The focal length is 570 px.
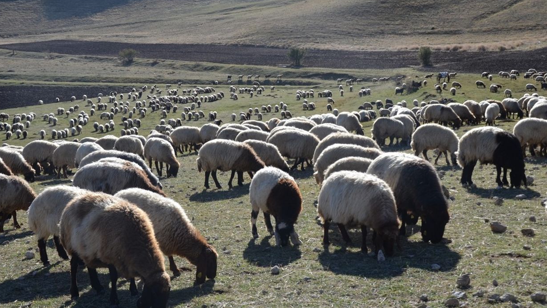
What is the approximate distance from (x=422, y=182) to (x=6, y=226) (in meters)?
10.5

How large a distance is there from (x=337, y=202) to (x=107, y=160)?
6.71 metres

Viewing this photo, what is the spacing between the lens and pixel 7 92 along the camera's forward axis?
206 ft

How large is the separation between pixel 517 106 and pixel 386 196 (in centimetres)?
2203

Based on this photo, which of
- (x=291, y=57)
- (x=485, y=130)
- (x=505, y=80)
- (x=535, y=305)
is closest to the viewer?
(x=535, y=305)

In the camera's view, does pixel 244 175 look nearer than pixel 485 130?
No

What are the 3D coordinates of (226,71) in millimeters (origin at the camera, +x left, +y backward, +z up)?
(6403, -77515, 11289)

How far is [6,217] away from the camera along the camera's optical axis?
1411cm

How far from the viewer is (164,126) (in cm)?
3874

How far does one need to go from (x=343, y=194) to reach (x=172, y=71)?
7182 cm

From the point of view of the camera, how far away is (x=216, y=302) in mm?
8365

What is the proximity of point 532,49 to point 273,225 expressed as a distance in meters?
66.5

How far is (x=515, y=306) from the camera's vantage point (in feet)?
23.8

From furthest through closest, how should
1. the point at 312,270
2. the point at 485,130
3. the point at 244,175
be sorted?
the point at 244,175
the point at 485,130
the point at 312,270

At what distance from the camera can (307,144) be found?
20554 mm

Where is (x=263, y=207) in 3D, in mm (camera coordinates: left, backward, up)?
(198, -11774, -1105)

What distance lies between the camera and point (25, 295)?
9387 mm

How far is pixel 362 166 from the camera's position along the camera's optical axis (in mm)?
13395

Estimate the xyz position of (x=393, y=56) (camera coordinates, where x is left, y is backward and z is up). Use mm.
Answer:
(-16777, -79639, 13697)

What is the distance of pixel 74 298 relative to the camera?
29.5ft

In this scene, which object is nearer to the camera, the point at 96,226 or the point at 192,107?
the point at 96,226

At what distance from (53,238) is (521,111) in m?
25.2

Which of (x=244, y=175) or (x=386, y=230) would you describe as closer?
(x=386, y=230)
